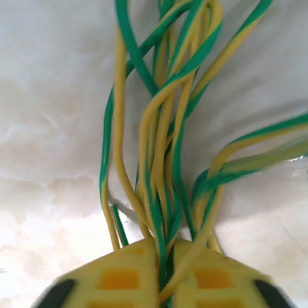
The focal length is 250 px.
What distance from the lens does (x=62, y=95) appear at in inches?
3.48

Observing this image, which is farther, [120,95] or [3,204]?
[3,204]

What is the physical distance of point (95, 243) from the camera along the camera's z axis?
113 millimetres

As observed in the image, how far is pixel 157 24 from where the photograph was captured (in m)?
0.076

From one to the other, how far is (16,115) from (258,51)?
0.086 metres

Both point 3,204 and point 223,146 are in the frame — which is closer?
point 223,146

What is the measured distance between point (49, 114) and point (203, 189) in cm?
6.2

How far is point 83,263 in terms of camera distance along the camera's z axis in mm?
118

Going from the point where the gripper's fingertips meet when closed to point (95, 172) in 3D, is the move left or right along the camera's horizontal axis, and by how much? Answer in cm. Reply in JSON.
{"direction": "left", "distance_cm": 2.7}

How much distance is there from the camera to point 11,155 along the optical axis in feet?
0.328

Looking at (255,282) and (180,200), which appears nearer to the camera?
(255,282)

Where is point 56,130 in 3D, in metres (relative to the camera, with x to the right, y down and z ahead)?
(-0.036, -0.009, 0.094)

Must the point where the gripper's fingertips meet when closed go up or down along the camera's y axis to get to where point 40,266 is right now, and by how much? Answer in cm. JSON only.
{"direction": "down", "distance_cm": 1.8}

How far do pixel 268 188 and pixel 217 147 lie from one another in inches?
1.01

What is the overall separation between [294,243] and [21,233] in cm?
11.9

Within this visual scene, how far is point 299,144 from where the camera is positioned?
8.5 cm

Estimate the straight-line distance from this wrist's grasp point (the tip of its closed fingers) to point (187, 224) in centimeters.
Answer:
1.4

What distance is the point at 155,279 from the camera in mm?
65

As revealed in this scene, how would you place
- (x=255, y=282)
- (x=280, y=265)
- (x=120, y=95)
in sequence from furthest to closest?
(x=280, y=265) > (x=120, y=95) > (x=255, y=282)

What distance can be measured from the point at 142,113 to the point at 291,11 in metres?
0.054

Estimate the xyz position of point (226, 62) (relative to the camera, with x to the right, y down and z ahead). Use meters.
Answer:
(0.023, -0.029, 0.078)

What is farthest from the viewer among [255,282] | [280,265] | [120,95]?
[280,265]

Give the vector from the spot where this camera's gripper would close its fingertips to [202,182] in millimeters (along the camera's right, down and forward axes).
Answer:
(13, -26, 1)

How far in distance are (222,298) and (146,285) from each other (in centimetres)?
1.9

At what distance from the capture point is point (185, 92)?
0.077 m

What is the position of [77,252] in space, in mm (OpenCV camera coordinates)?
(-35, 45, 116)

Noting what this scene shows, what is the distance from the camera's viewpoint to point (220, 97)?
3.25 inches
